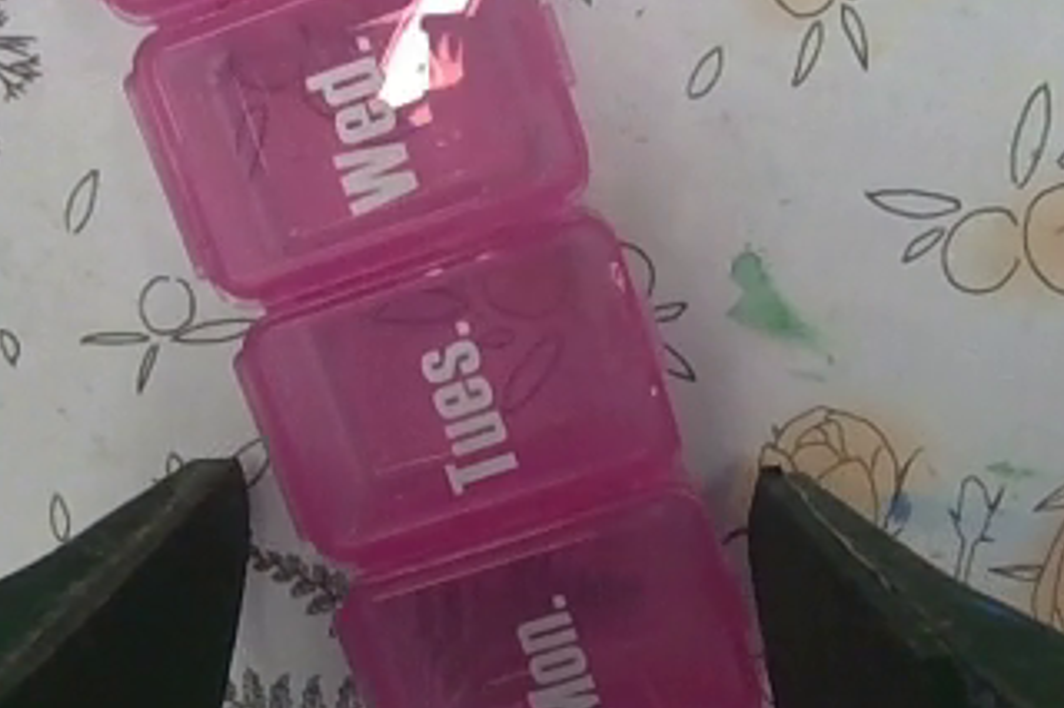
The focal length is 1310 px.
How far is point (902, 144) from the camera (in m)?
0.14
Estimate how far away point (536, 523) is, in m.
0.13
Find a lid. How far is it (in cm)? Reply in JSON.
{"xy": [347, 131], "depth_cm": 12.2}
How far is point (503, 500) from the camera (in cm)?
13.0
